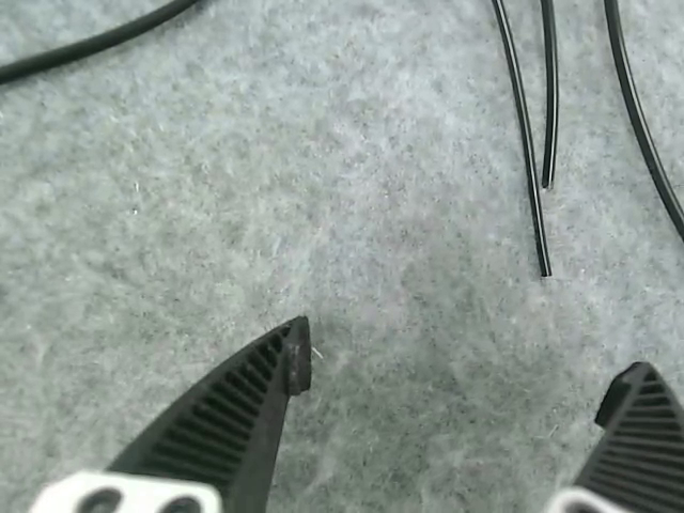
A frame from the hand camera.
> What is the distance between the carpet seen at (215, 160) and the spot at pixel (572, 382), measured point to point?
About 146 mm apart.
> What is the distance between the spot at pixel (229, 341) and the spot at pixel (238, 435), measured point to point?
About 52 mm apart.
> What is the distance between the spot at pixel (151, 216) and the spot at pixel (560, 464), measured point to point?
About 158 mm apart.
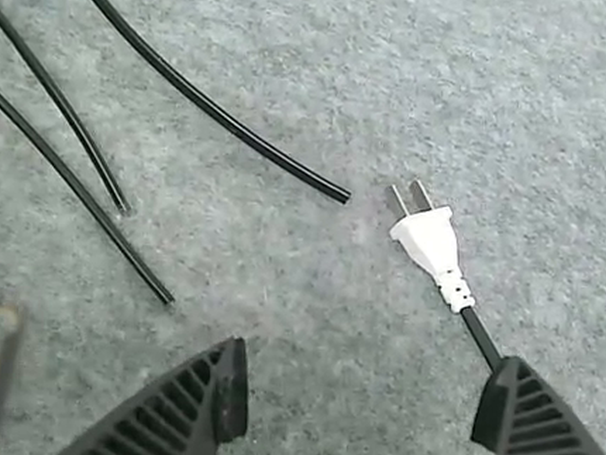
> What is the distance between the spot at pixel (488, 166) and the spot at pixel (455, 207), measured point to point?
About 34 mm apart.
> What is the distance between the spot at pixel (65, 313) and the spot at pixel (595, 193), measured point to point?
About 243 mm apart.
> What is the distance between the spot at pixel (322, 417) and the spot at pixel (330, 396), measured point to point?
About 8 mm apart.
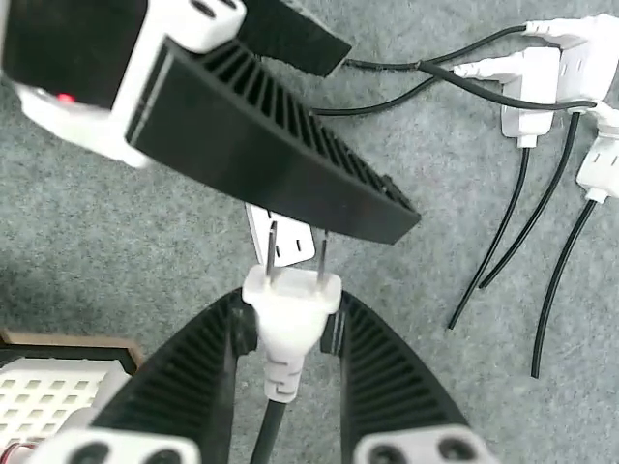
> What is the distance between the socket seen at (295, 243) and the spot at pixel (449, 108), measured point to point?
About 131 mm apart.
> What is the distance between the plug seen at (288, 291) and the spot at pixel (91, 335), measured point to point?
About 172 mm apart.
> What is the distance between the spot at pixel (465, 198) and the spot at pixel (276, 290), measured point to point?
About 206 mm apart.
